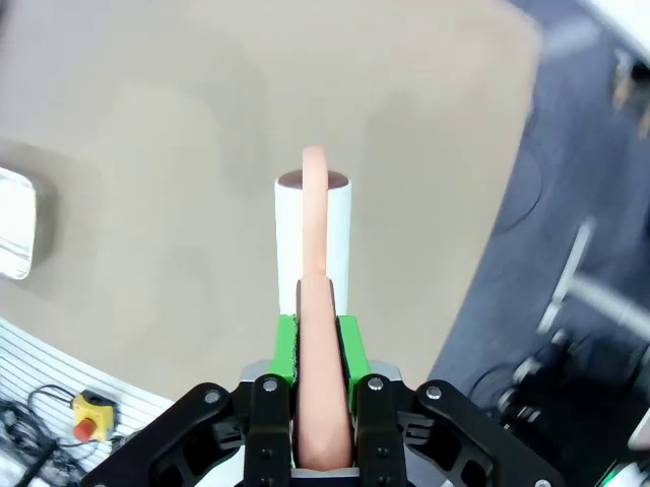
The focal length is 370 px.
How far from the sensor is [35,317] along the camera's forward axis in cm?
40.0

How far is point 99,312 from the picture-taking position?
401 mm

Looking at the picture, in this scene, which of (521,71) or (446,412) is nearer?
(446,412)

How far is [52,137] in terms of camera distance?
35.0 centimetres

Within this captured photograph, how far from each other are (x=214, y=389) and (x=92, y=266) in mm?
382

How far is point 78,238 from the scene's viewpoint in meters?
0.379

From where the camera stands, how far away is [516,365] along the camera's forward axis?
1427 millimetres

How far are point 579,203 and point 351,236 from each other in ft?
4.439

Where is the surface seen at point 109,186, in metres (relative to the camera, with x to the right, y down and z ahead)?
(-0.249, -0.074, 0.368)

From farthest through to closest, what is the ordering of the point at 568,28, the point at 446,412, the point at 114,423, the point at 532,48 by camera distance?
the point at 568,28
the point at 114,423
the point at 532,48
the point at 446,412

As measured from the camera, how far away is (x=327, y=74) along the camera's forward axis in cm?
34.8

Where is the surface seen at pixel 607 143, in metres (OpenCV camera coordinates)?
(1.201, -0.455, 1.196)

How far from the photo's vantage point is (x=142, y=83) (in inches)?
13.48

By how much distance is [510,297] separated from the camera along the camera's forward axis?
1356 millimetres

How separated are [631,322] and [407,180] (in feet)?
6.106

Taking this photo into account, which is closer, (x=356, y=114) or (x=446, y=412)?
(x=446, y=412)

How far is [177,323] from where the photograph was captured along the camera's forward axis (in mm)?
406

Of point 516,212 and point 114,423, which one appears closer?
point 114,423

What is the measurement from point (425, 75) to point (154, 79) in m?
0.291

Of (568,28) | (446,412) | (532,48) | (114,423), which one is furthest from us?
(568,28)

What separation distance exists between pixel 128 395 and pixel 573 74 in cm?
176.8

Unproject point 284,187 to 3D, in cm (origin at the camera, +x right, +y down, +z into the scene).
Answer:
(-2.1, -3.2, 18.3)

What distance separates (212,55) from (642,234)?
190.2 cm
